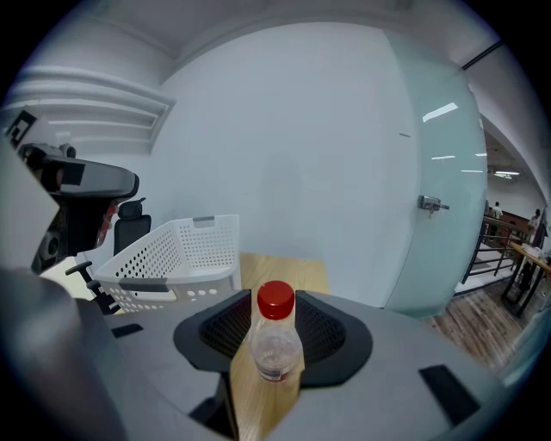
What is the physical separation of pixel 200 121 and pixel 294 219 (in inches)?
42.31

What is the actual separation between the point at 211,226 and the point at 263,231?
1.634ft

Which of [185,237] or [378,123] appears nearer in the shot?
[185,237]

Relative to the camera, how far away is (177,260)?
1.326 ft

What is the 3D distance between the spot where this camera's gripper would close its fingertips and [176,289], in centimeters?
12.2

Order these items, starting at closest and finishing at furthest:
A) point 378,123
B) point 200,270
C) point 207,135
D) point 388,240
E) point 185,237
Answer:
1. point 185,237
2. point 200,270
3. point 378,123
4. point 388,240
5. point 207,135

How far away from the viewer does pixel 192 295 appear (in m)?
0.142

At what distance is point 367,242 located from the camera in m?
0.751

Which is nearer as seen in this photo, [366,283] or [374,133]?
[374,133]

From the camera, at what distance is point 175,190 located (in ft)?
3.434

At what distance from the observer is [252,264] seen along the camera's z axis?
526 millimetres

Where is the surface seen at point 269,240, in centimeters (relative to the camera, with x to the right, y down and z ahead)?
(-4.2, 11.3, 93.0)

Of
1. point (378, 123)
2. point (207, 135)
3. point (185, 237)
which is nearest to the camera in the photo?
point (185, 237)

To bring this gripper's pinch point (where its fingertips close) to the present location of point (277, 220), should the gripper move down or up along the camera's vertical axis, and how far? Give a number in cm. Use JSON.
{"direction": "up", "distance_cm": 8.7}

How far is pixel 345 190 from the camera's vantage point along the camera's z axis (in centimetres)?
70.7

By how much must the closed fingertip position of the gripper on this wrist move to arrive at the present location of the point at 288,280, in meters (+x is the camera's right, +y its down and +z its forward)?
(0.058, 0.147, 0.345)

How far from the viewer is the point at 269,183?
81.5 cm

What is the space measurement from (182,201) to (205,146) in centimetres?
54.1

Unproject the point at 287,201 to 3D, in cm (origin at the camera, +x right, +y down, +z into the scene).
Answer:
(7.8, -15.3, 81.8)

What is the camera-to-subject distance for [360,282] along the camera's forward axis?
0.840 metres

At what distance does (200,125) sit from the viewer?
80.5 centimetres

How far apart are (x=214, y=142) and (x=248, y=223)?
66.0 cm

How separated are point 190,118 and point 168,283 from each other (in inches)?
52.10

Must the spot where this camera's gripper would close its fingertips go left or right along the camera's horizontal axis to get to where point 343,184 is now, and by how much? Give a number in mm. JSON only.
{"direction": "right", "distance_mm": 410}

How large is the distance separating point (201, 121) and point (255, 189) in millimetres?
738

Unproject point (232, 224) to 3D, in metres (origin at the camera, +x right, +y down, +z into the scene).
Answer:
(-0.156, -0.003, 0.461)
